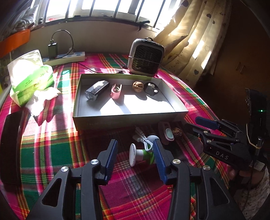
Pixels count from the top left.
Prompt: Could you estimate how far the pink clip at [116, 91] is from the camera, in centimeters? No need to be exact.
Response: It's 24 cm away.

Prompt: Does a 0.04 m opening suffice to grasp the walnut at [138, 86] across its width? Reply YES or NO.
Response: YES.

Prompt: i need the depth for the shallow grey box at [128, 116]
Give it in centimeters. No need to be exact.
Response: 17 cm, roughly.

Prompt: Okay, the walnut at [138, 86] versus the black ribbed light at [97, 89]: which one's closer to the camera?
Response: The black ribbed light sits closer.

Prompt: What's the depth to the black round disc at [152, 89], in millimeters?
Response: Around 276 mm.

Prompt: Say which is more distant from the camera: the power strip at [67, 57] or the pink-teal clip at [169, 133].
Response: Looks like the power strip.

